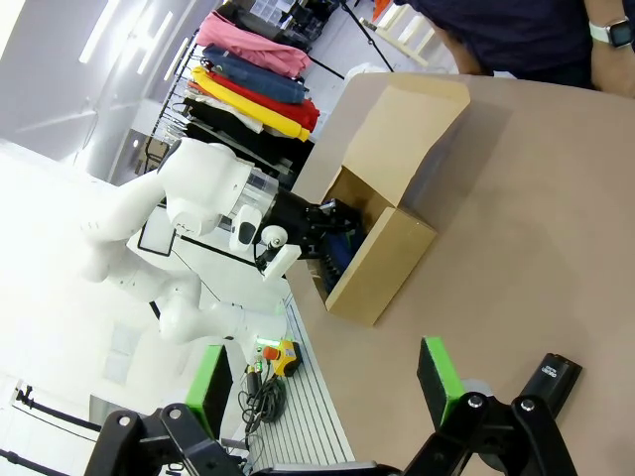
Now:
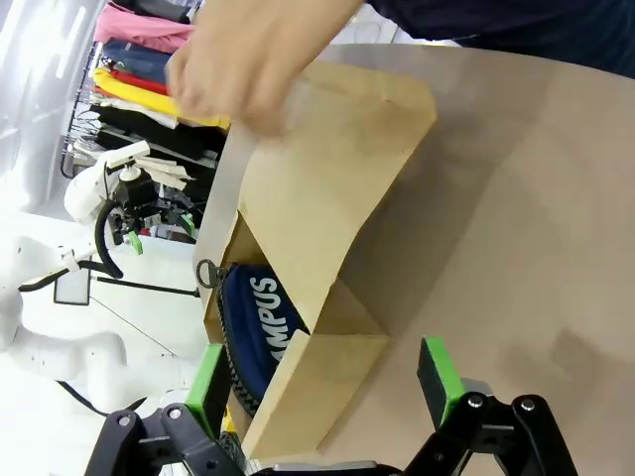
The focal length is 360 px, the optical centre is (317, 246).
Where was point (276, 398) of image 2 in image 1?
[365, 255]
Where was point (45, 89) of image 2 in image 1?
[125, 82]
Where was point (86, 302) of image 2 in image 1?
[167, 254]
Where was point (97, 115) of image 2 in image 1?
[190, 108]
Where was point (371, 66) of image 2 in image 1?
hidden
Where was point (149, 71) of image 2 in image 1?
[243, 79]
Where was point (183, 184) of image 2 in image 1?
hidden
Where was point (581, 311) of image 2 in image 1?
[540, 193]
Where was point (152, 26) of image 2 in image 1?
[249, 40]
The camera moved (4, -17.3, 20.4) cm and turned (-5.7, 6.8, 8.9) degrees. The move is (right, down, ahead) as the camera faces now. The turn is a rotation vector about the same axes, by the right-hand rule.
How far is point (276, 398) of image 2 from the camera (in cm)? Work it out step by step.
Same point in image 1: (365, 255)
Lens distortion: too large to triangulate
Depth by eye ≈ 28.9 cm
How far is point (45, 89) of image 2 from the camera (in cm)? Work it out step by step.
Same point in image 1: (125, 82)
Lens distortion: too large to triangulate
Depth by eye ≈ 332.9 cm
